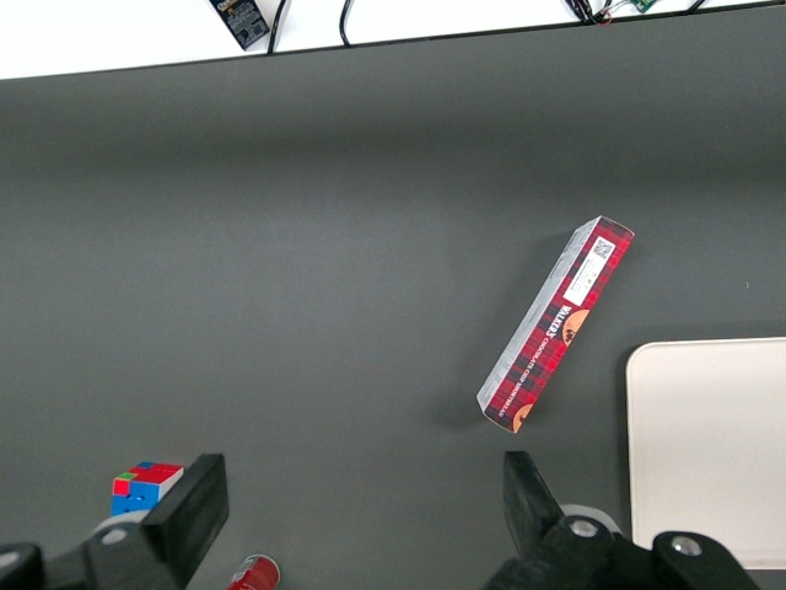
gripper pushed 78 centimetres where it points... still short of the red cookie box @ column 555, row 327? (yes/no)
No.
How far apart sideways are the gripper tips and the red cookie box @ column 555, row 327, and in what direction? [cm] A rough figure will do.
18 centimetres to the right.
